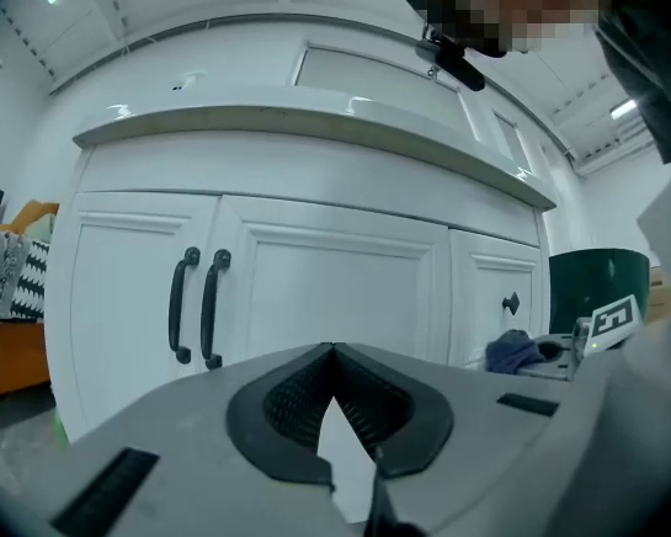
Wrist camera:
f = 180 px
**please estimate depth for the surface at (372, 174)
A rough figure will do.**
approx. 22 centimetres

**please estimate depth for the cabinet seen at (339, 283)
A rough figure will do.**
approx. 20 centimetres

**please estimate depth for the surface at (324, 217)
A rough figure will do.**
approx. 20 centimetres

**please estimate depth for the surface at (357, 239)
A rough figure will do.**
approx. 20 centimetres

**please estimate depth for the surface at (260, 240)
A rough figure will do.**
approx. 18 centimetres

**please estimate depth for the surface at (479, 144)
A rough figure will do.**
approx. 22 centimetres

